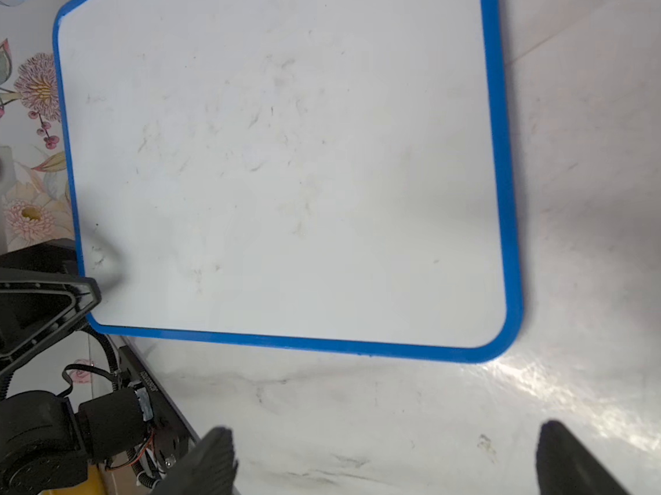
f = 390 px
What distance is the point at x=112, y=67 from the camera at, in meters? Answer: 0.466 m
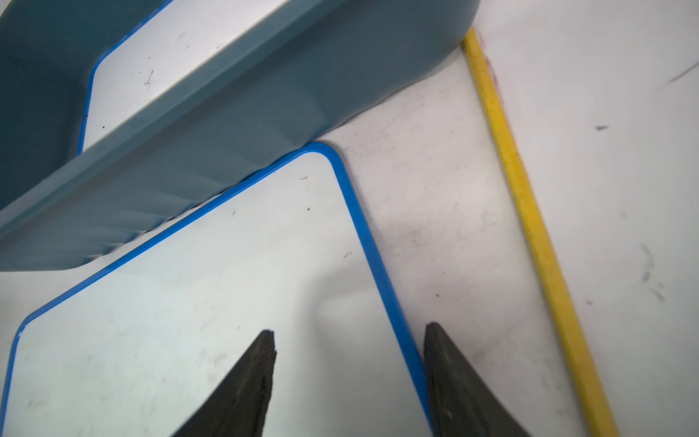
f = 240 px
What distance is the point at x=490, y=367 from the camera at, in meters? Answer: 0.089 m
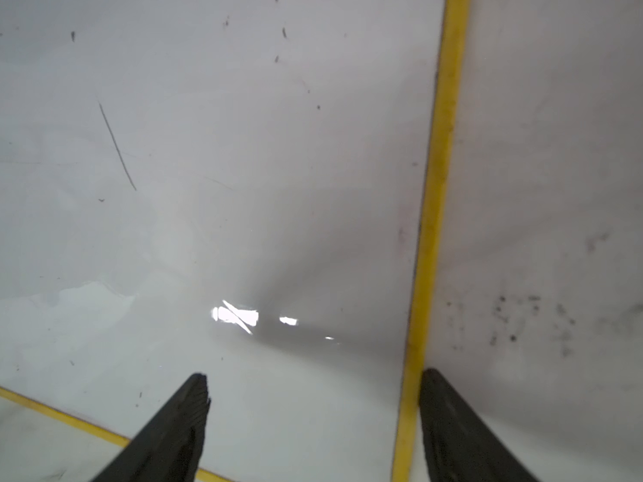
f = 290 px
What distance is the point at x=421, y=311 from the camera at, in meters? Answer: 0.102 m
